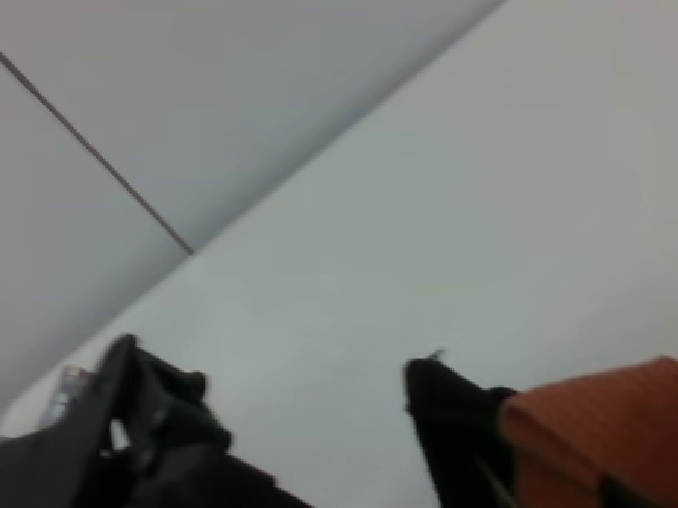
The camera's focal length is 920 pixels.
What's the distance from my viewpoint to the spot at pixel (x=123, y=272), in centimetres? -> 70.8 centimetres.
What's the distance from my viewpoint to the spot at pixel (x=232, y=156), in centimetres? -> 70.2 centimetres.
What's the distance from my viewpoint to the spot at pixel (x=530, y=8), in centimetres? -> 66.8 centimetres.
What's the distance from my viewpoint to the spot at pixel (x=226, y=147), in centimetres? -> 69.6 centimetres.
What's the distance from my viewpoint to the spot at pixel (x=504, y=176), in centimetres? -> 56.2 centimetres.
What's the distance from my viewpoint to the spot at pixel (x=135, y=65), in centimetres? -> 64.0 centimetres.
